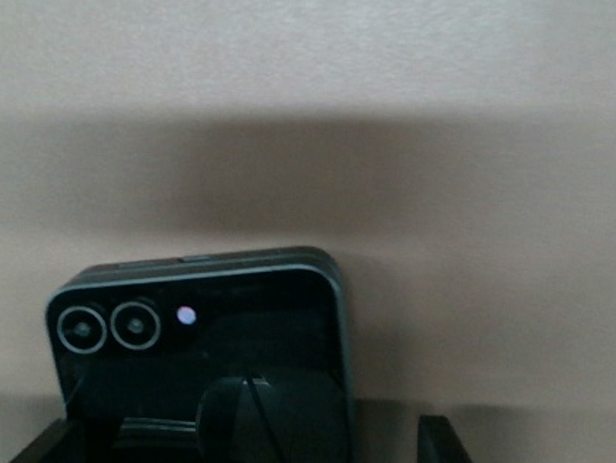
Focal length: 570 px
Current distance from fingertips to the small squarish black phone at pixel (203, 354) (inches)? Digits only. 1.7
